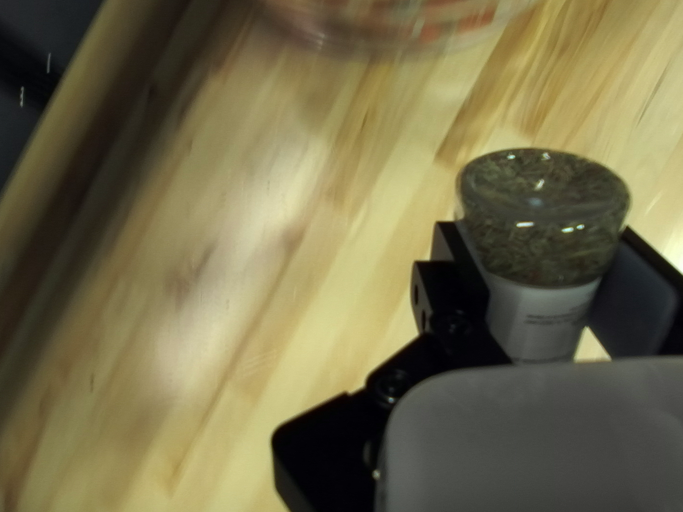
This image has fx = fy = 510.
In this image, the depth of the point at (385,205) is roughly 0.47 m.
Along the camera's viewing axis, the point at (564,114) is 0.45 m out.
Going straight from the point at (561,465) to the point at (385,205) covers 0.41 m.
